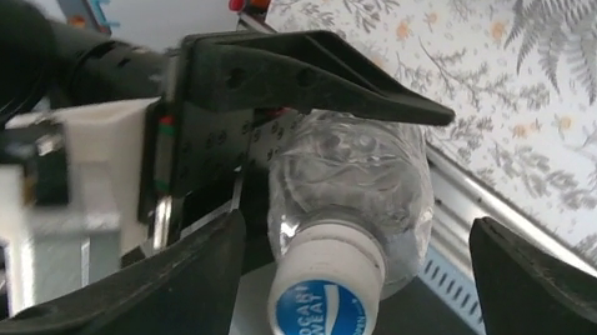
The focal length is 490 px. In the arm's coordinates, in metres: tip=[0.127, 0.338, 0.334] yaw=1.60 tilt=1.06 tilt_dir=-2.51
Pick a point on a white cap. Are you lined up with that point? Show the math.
White cap: pixel (325, 303)
Spot straight below the gripper: (356, 223)
Gap right in the image ≈ 0.012 m, ignoring height (the point only appears left of the landing spot because of the viewpoint)
Gap up in the image ≈ -0.015 m
Image right, in the arm's axes = (cos(yaw), sin(yaw)) = (cos(1.60), sin(1.60)) = (-0.029, 1.000)
Image up, in the arm's axes = (-sin(yaw), cos(yaw)) = (-1.000, -0.029)
Move = gap right × image right + gap up × image up = 0.012 × (-0.029, 1.000) + (-0.015) × (-1.000, -0.029) = (0.015, 0.012) m
Goal = tip + move = (0.127, 0.338) + (0.015, 0.012) = (0.142, 0.350) m
Distance to move = √(0.015² + 0.012²) = 0.019 m
Lined up (within 0.02 m)? 0.019 < 0.02, so yes
